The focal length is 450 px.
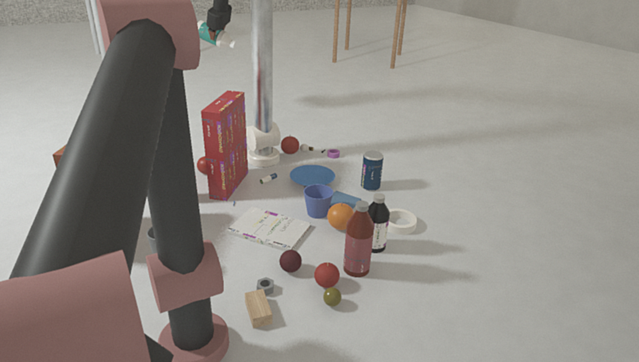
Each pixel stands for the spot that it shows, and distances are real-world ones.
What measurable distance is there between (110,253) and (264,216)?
0.999m

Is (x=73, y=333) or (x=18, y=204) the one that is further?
(x=18, y=204)

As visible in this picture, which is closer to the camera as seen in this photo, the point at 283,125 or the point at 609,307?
the point at 609,307

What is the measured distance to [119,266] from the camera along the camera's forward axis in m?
0.308

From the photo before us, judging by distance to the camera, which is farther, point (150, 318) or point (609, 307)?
point (609, 307)

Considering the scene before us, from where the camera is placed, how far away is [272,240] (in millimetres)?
1229

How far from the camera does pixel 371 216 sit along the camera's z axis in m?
1.166

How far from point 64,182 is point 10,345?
0.485 ft

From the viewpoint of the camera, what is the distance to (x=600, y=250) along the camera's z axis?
126.1 cm

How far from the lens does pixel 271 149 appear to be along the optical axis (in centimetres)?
164.0

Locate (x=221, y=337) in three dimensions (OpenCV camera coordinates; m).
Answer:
(-0.195, 0.313, 0.904)

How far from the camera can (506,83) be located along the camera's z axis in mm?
2671

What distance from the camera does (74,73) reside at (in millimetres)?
2549

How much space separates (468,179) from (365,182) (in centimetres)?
39.0

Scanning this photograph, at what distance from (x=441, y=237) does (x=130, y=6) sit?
998mm

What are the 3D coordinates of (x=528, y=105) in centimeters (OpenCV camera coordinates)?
(107.6, -38.6, 232.4)

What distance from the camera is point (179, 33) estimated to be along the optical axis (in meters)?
0.604
